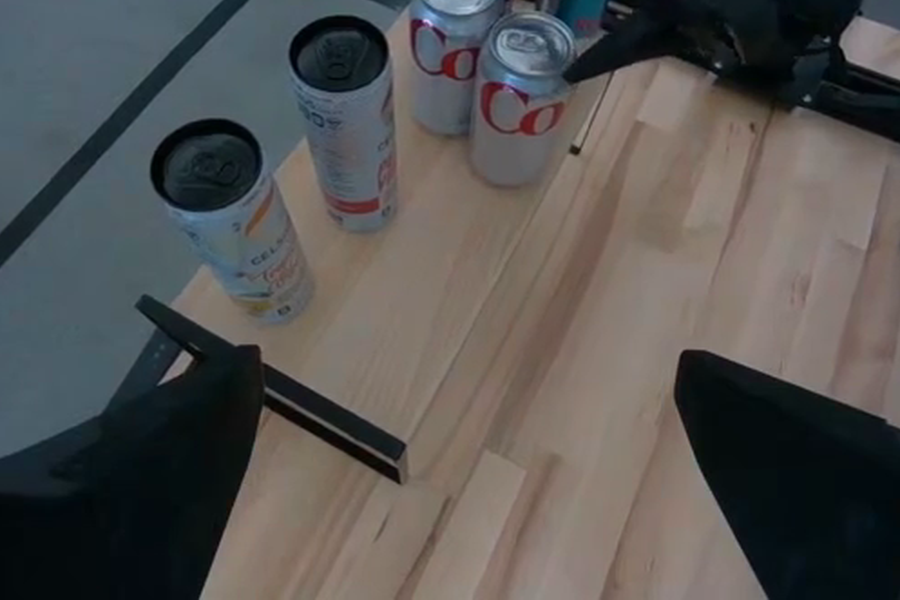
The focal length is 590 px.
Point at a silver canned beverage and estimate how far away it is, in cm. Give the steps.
Pixel: (455, 11)
Endpoints: (411, 34), (479, 53)
Apparent span = sqrt((479 - 411)^2 + (53 - 34)^2) = 71 px
True span ≈ 4.9 cm
Depth = focal length * true span / apparent span = 590 * 4.9 / 71 = 40.7 cm
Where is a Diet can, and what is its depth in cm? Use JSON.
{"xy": [527, 53], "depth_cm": 37.0}
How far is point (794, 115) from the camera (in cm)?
69.3
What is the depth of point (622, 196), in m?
0.64
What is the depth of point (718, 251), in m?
0.61
